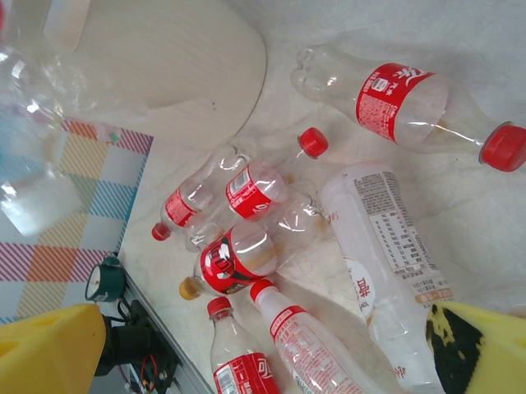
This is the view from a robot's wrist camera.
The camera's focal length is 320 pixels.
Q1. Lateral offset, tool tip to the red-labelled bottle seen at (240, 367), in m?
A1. Lining my fingers up with the red-labelled bottle seen at (240, 367) takes a sideways move of 0.022 meters left.

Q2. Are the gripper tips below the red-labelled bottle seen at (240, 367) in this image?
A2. No.

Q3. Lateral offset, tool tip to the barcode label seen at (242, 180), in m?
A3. Lining my fingers up with the barcode label seen at (242, 180) takes a sideways move of 0.023 meters left.

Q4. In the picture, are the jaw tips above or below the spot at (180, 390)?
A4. The jaw tips appear above the spot at (180, 390) in the picture.

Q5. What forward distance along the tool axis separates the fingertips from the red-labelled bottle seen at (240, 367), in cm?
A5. Along the tool axis, the red-labelled bottle seen at (240, 367) sits beyond the tool tip by 15.6 centimeters.

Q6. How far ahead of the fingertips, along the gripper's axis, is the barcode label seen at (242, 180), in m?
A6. Along the gripper's pointing direction, the barcode label seen at (242, 180) lies ahead of the fingertips by 0.280 meters.

